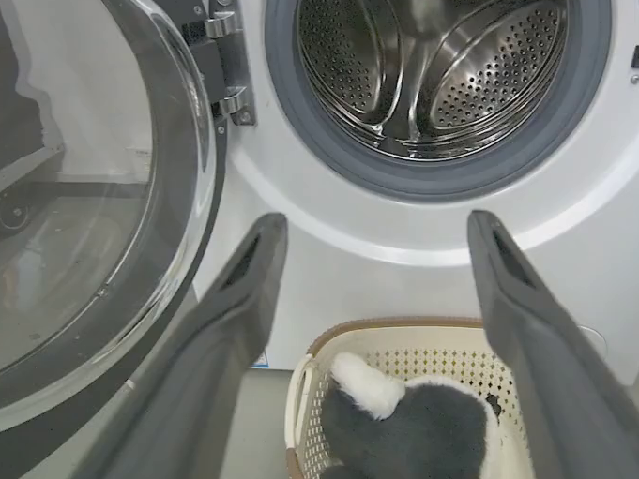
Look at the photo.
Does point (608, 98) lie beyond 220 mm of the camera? yes
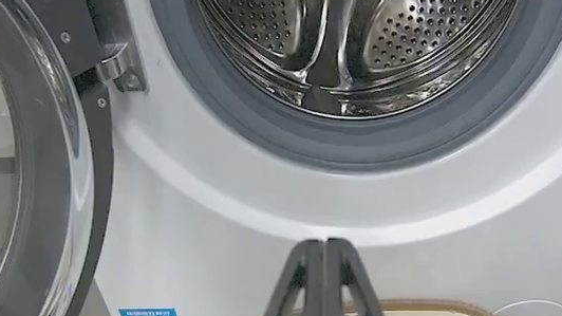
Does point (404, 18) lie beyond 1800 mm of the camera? no
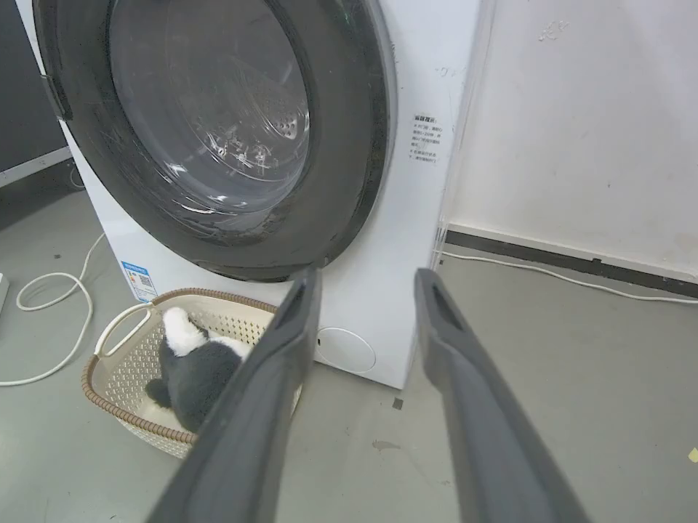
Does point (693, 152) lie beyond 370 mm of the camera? yes
